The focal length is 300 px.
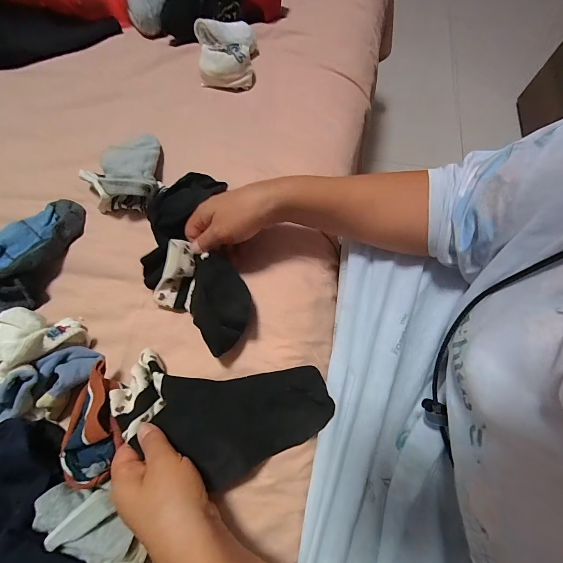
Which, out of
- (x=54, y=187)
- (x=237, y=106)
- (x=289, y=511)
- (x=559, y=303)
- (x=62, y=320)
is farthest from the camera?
(x=237, y=106)

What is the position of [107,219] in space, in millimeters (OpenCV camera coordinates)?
(-228, -81, 395)

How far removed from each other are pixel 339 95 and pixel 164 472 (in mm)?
552

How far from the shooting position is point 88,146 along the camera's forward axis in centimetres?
43.2

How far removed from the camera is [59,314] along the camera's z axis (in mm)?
353

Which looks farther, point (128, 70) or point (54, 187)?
point (128, 70)

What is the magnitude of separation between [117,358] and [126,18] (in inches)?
22.32

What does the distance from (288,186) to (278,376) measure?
7.81 inches

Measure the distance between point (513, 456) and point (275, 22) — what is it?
0.673 m

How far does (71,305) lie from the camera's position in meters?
0.358

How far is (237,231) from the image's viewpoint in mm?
316

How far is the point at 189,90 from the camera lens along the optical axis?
0.460 meters

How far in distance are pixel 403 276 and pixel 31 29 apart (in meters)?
0.710

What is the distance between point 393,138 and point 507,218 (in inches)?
65.15

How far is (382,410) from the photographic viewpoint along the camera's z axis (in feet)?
1.103

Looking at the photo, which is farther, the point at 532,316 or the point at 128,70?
the point at 128,70

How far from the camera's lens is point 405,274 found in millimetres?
371

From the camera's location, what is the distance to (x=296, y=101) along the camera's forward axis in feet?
1.545

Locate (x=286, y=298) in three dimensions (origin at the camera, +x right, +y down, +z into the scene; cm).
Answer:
(0.6, 2.1, 36.1)

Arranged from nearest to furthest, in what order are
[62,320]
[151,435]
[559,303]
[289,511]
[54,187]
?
1. [559,303]
2. [151,435]
3. [289,511]
4. [62,320]
5. [54,187]

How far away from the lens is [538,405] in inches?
8.51

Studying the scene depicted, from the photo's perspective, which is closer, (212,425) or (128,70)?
(212,425)

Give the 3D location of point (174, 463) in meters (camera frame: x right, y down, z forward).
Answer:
(-0.083, 0.142, 0.235)
